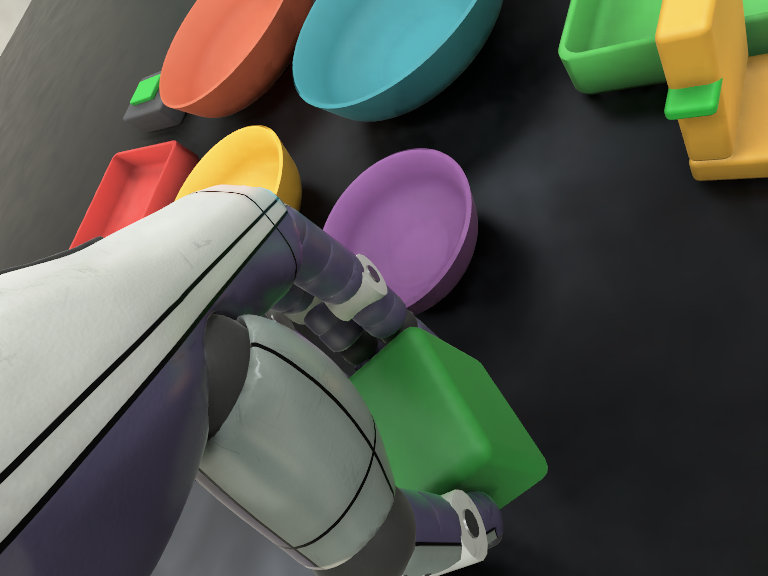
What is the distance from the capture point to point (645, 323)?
0.21 metres

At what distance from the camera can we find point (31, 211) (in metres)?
0.79

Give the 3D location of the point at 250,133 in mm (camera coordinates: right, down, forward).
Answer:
(-97, -112, 376)

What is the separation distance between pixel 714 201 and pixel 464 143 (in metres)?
0.14

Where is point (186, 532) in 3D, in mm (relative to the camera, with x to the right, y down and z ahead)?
(-95, 117, 249)

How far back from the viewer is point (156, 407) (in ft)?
0.21

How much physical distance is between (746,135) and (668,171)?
0.03 meters

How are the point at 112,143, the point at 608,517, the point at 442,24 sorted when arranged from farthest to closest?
1. the point at 112,143
2. the point at 442,24
3. the point at 608,517

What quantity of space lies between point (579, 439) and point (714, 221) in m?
0.10

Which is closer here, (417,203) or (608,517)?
(608,517)

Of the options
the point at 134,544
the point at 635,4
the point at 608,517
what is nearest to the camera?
the point at 134,544

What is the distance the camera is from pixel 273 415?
8.0 cm

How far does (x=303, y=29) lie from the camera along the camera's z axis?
0.37 m

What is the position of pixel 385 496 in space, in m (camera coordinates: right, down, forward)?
(0.000, 0.038, 0.095)

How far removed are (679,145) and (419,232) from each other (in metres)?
0.13

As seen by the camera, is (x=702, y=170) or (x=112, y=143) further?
(x=112, y=143)

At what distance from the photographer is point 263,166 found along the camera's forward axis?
0.40 metres

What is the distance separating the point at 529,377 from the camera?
0.23m

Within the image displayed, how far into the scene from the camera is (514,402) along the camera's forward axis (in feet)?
0.75

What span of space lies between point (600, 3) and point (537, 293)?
0.16m

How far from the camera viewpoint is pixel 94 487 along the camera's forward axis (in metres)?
0.06

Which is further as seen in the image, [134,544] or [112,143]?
[112,143]

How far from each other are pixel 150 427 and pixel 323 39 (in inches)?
14.63
